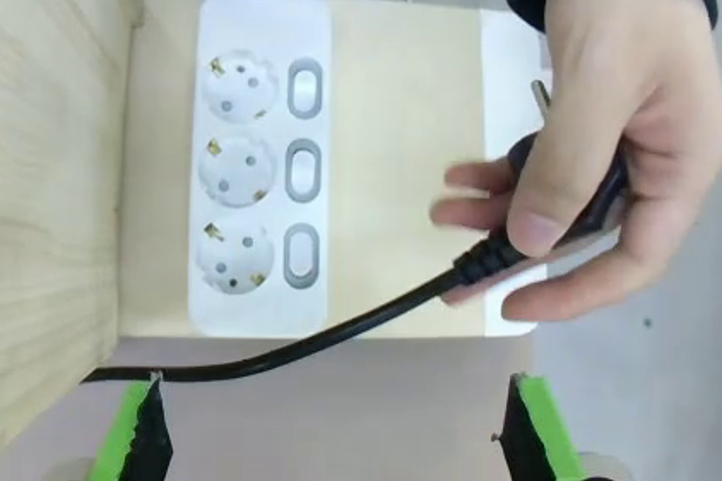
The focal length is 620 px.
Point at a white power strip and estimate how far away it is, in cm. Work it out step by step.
Location: (259, 207)
Edge pixels: (192, 163), (327, 165)
Span in pixels = √((327 − 192)² + (165 − 163)²) = 135 px
Actual span ≈ 6.7 cm
Distance from the camera = focal length × actual span ÷ span in pixels = 620 × 6.7 ÷ 135 = 30.8 cm
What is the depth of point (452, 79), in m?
0.361
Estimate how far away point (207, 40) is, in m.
0.307
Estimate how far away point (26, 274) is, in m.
0.183
